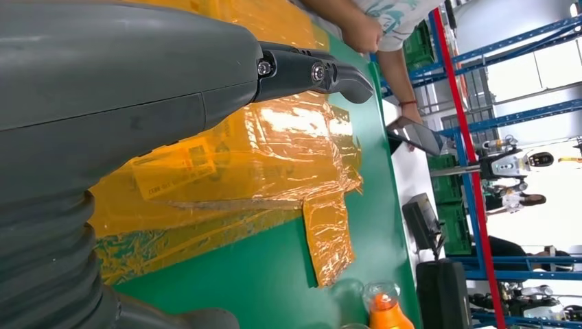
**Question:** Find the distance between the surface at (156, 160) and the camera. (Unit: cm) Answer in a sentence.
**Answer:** It's about 23.7 cm away.

